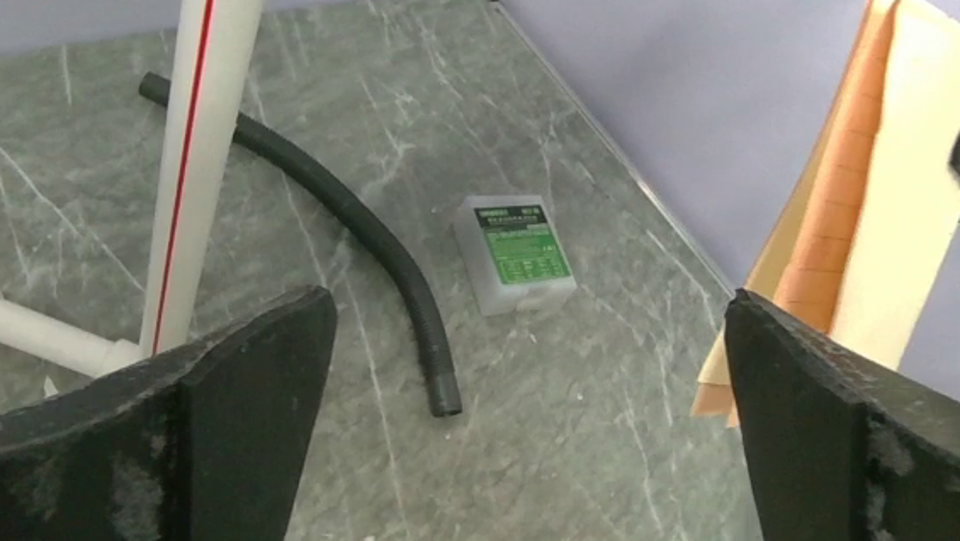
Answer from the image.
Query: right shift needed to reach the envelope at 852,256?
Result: yep
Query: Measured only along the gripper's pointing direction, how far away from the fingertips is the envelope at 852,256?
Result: 2cm
